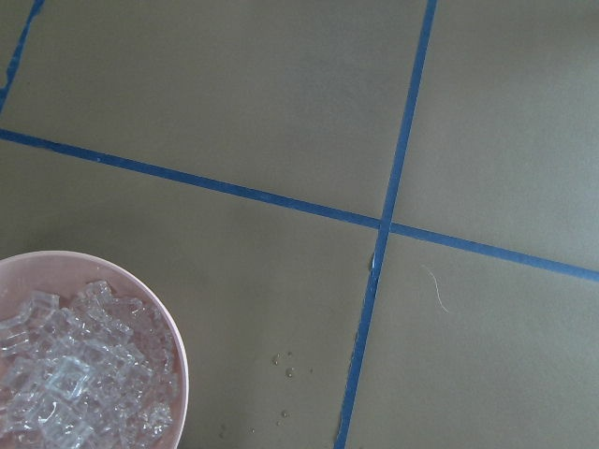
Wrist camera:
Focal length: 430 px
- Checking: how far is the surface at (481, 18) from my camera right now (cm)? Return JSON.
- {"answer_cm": 46.9}
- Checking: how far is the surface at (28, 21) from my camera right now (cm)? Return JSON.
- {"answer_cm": 44.5}
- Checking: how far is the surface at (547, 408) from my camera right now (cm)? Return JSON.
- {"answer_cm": 40.5}
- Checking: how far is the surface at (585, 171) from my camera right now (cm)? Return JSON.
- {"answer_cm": 44.5}
